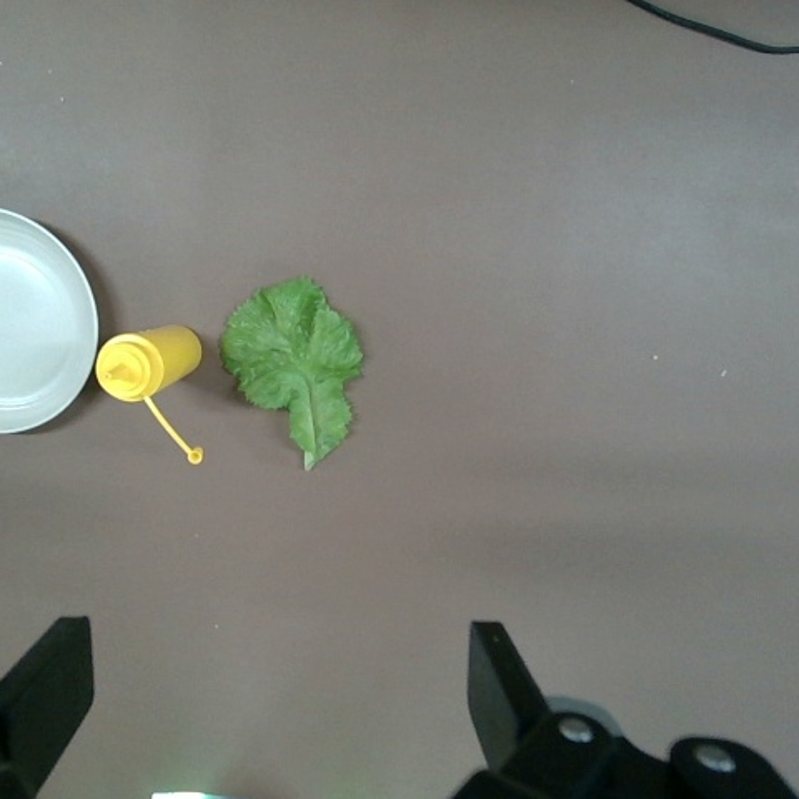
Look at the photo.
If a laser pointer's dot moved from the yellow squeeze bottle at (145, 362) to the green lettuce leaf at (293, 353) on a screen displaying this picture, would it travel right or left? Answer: Right
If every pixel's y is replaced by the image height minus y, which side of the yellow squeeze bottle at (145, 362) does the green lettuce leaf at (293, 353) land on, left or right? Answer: Right
